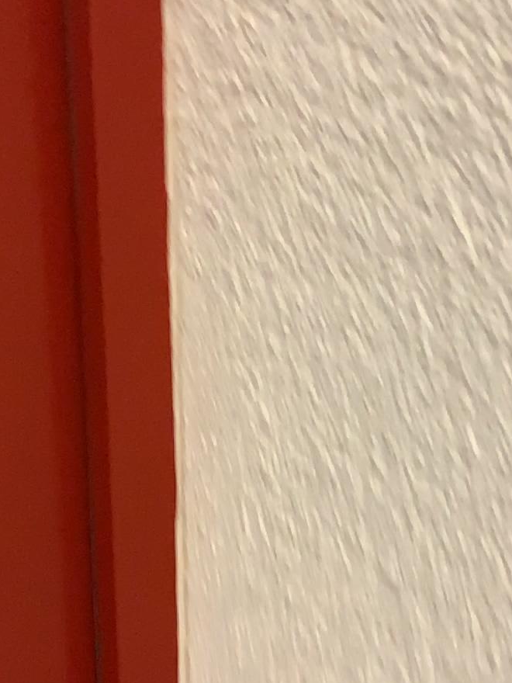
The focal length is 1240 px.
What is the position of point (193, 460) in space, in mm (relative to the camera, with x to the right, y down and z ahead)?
(-24, 46, 480)

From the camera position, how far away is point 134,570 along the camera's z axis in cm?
50

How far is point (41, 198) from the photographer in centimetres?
45

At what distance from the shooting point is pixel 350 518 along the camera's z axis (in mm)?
396

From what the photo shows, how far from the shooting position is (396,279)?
1.20 ft

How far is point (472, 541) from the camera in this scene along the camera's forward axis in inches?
13.9

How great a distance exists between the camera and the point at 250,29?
1.33 feet

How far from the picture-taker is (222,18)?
16.5 inches

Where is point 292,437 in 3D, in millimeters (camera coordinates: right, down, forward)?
(12, 32, 421)

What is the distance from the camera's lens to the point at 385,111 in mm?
358

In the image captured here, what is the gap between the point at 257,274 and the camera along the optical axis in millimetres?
426
